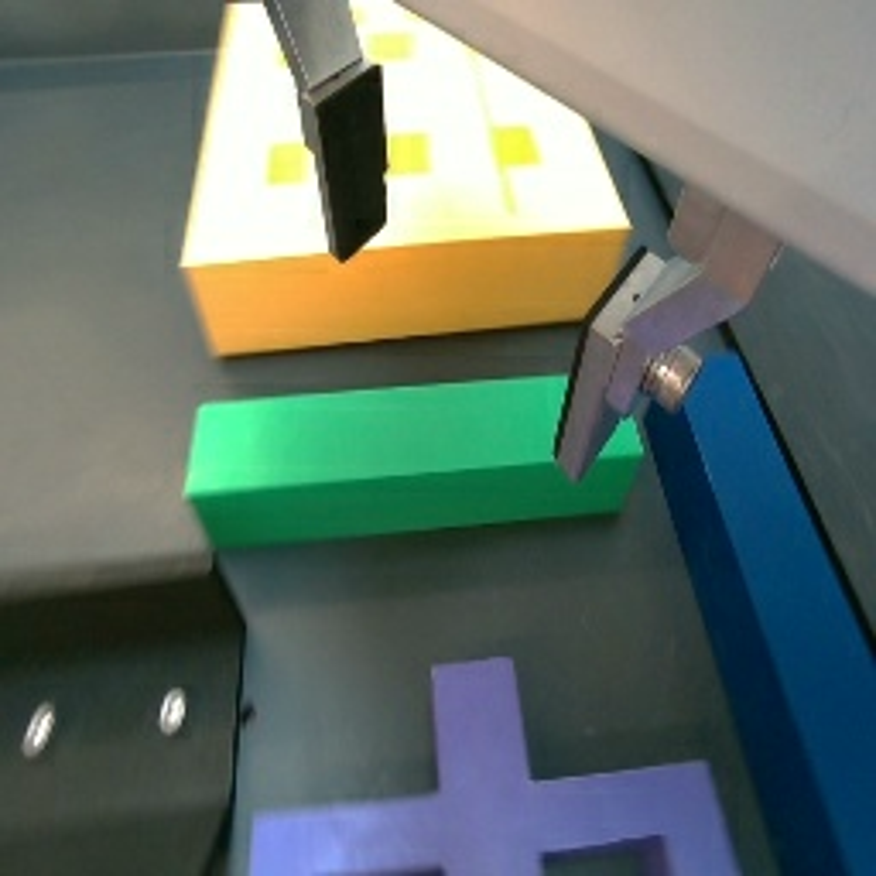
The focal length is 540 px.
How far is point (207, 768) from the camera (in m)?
0.203
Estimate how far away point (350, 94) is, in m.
0.135
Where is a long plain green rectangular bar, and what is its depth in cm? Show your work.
Location: (446, 453)
Edges: (188, 478), (638, 437)
Size in the image = sqrt((638 - 188)**2 + (478 - 437)**2) = 452 px
Real size ~ 19.7 cm
Depth = focal length * real size / size in the image = 540 * 19.7 / 452 = 23.5 cm
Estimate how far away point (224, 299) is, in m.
0.279
